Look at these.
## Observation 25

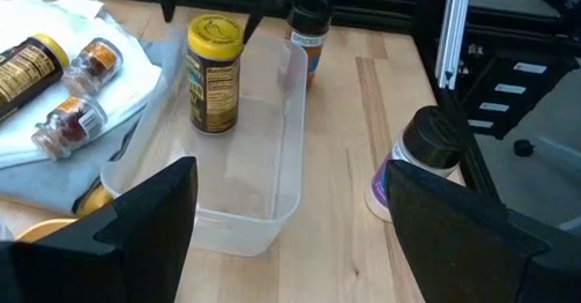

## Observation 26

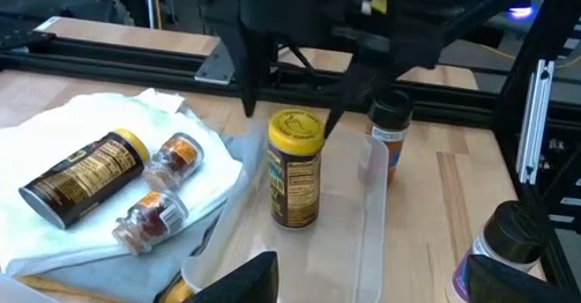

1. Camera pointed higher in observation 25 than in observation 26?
No.
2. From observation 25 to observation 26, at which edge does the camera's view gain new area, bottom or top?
Top.
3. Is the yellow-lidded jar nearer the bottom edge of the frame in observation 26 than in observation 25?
Yes.
